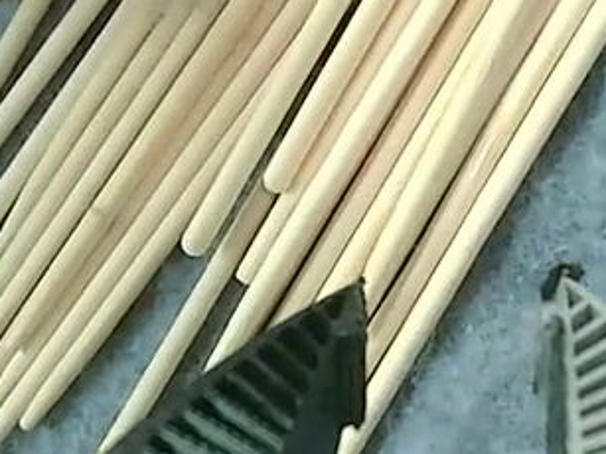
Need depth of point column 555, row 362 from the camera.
112 millimetres
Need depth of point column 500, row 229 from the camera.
171 millimetres
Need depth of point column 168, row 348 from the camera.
205 millimetres
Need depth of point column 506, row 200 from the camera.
166 millimetres
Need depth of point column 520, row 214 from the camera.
168 millimetres
